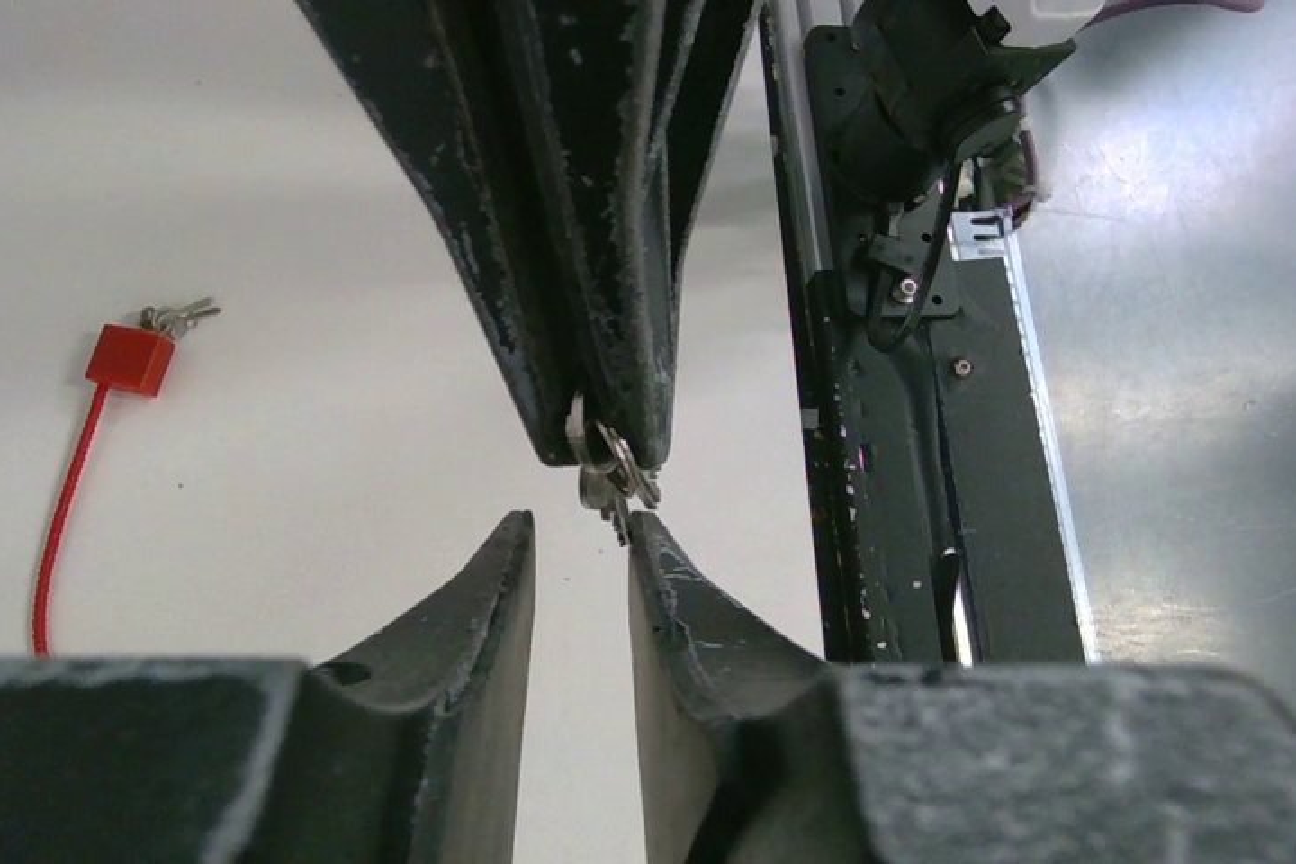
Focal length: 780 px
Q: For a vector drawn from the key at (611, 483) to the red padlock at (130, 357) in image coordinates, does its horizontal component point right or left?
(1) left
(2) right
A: (1)
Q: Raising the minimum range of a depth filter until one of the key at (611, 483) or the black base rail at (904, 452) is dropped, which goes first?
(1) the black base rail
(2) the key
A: (2)
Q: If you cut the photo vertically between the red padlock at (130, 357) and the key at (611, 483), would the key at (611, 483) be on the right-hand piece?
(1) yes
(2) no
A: (1)
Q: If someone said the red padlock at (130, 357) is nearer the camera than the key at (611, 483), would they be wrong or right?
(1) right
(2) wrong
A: (2)
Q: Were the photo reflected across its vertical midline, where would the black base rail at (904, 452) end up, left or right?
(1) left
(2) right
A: (1)
